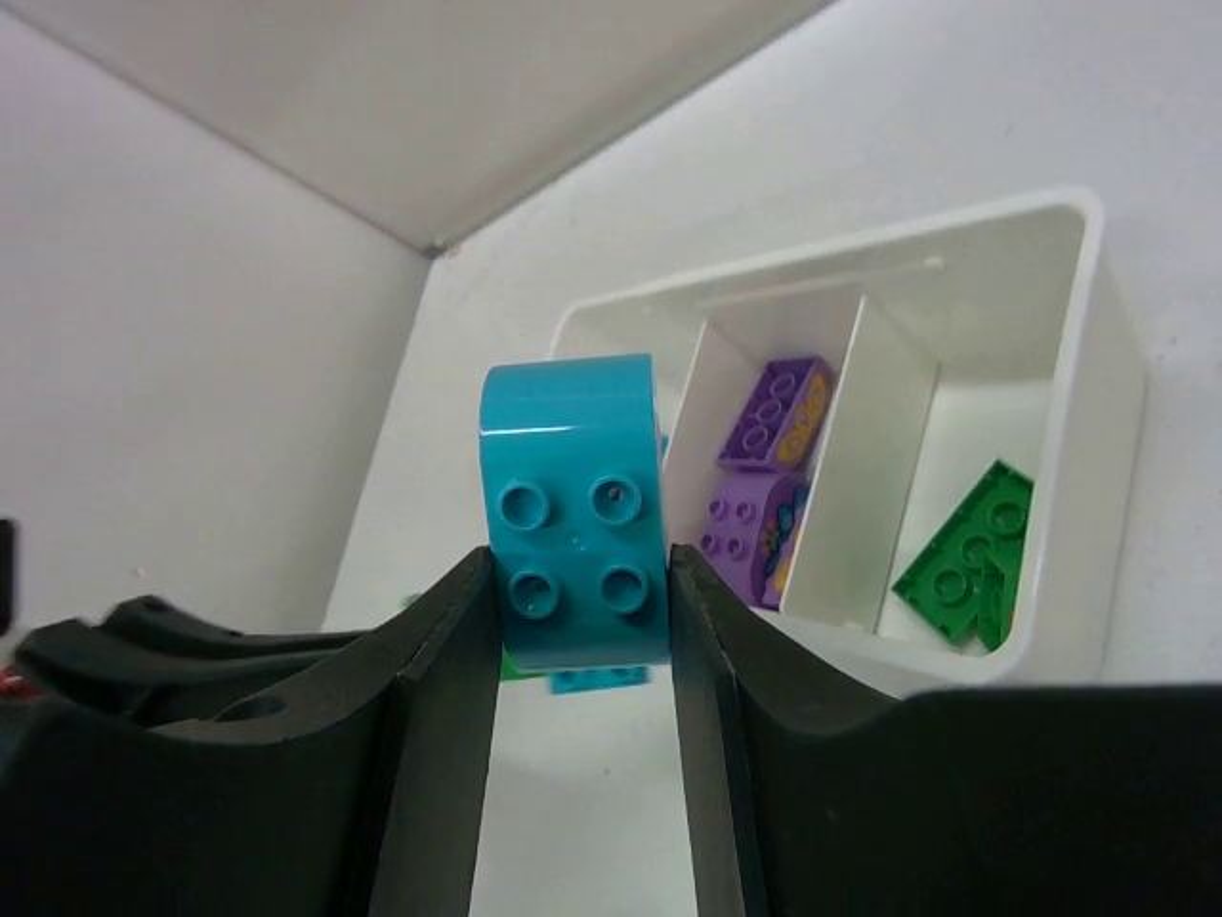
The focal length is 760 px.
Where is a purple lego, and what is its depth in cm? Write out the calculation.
Pixel: (745, 520)
Edges: (709, 510), (782, 543)
Span in pixels = √((782 - 709)² + (543 - 510)²) = 80 px
Physical span ≈ 3.5 cm
Distance = focal length × physical span / span in pixels = 760 × 3.5 / 80 = 33.2 cm
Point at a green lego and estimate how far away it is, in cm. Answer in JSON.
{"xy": [961, 583], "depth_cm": 27.7}
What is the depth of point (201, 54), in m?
0.673
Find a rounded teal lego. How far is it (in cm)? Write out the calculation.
Pixel: (569, 449)
Edges: (563, 362), (587, 667)
Span in pixels = √((587 - 563)² + (667 - 362)²) = 306 px
Physical span ≈ 5.7 cm
Distance = focal length × physical span / span in pixels = 760 × 5.7 / 306 = 14.2 cm
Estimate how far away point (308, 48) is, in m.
0.635
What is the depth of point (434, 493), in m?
0.666
